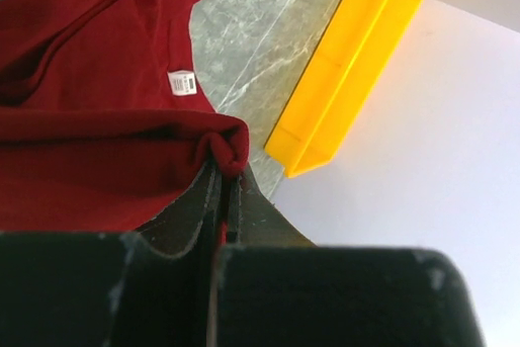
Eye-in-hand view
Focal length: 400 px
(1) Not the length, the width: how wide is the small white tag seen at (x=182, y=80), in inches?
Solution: 0.8 inches.
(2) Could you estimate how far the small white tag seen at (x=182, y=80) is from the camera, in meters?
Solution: 0.339 meters.
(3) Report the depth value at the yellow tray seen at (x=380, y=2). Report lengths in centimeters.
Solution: 53.6 centimeters.
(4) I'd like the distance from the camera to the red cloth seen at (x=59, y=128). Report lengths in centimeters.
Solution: 16.7 centimeters.
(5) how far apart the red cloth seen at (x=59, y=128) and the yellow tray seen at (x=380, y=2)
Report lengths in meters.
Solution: 0.480 meters.
